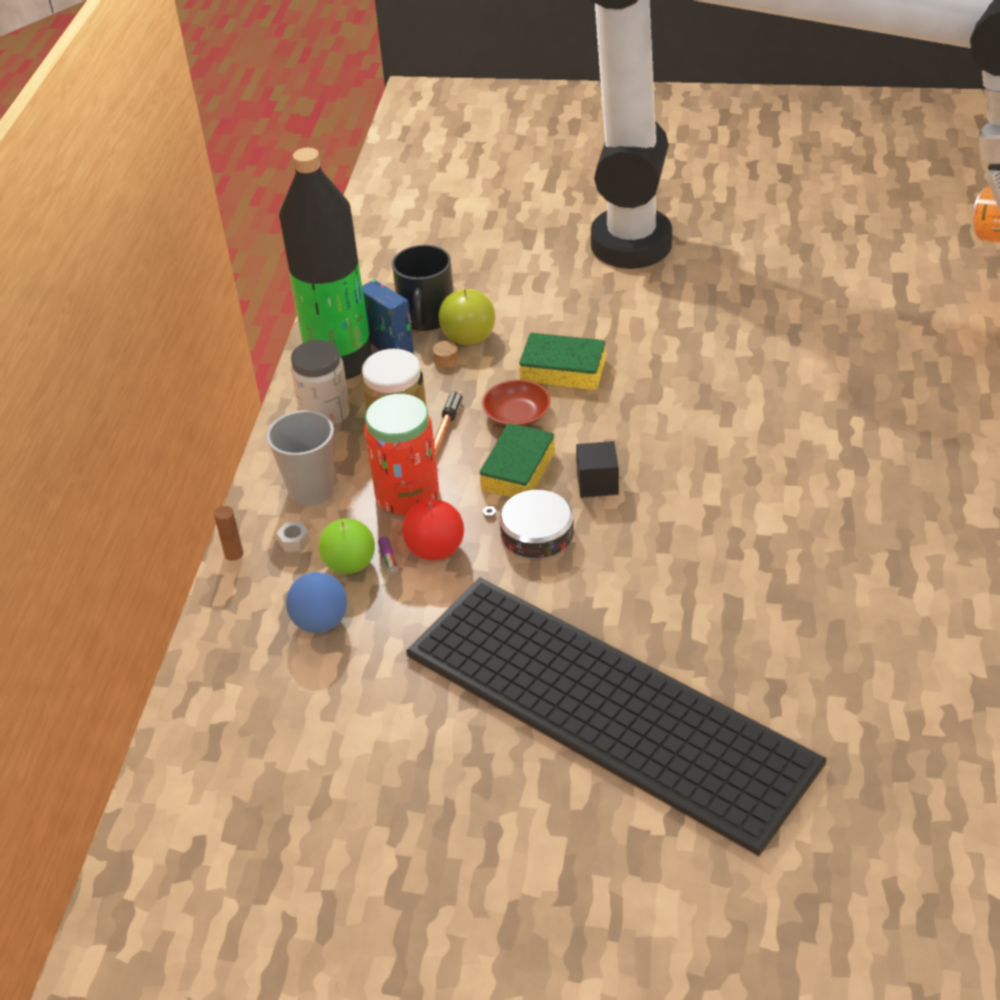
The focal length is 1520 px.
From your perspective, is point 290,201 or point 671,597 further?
point 290,201

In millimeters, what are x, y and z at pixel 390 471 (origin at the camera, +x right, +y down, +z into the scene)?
(-126, -33, 1745)

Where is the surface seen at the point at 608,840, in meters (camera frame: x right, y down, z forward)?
(0.104, 0.327, 1.461)

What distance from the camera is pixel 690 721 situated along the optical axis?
1.537 m

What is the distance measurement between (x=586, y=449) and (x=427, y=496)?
0.641 ft

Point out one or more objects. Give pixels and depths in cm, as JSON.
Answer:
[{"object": "jar", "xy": [401, 452], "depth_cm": 172.3}, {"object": "bottle", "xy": [324, 263], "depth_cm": 185.8}]

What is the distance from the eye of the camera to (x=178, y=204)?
8.589 feet

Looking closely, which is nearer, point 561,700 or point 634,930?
point 634,930

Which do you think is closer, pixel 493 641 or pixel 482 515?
pixel 493 641

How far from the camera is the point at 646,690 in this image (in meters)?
1.568

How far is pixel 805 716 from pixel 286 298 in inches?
85.65

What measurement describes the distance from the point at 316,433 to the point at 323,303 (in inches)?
7.34

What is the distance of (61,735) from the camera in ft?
7.451

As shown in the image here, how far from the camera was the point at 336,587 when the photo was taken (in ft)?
5.391

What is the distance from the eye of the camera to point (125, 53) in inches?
92.68

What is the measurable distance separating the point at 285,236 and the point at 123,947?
864 mm

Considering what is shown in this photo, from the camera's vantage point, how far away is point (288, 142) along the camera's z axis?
3953 millimetres

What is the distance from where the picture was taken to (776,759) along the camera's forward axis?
1.497 m
